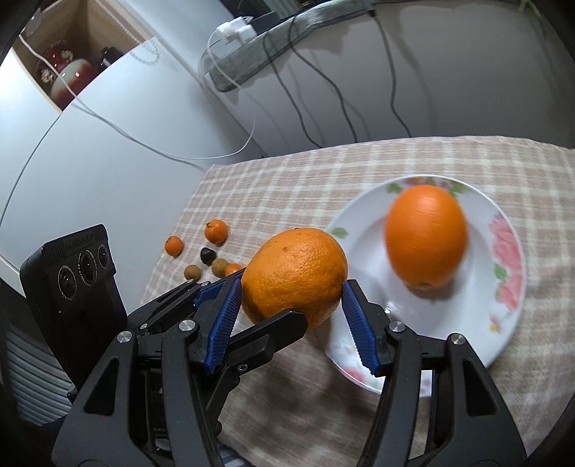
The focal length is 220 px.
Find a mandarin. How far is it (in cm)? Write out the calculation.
Position in the image: (216, 232)
Edges: (205, 227), (228, 236)
Size in pixels = √((228 - 205)² + (236 - 227)²) = 25 px
Actual size ≈ 3.8 cm
Distance = focal length × actual size / size in pixels = 220 × 3.8 / 25 = 33.4 cm
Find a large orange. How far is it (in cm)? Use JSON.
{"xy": [295, 273], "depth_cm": 11.1}
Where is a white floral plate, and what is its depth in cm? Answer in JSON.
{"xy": [359, 230], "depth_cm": 19.4}
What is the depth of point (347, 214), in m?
0.198
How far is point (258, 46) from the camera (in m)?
0.338
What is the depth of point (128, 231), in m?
0.383
